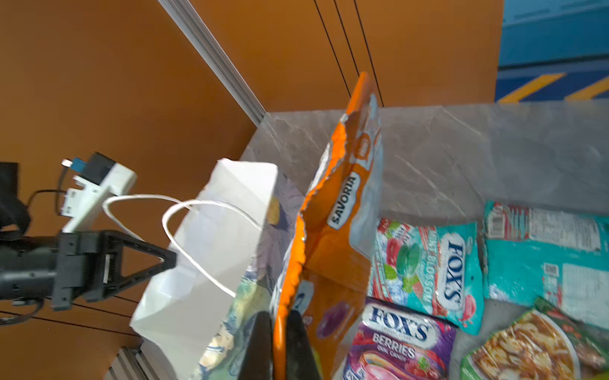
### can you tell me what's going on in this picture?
an orange snack-type packet is held up close to the camera over a grey surface with more colourful packets on it, next to a white bag with looped handles and a black gripper on the left.

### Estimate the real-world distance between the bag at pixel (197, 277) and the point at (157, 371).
The distance is about 39.8 cm.

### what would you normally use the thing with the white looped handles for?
it's a bag, so it's for carrying things like gifts or shopping.

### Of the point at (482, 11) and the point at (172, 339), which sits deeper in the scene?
My answer is the point at (482, 11).

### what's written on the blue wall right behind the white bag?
the wall behind the white bag is orange, not blue, and there's no writing to see on it.

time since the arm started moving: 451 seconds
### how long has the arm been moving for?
451 seconds

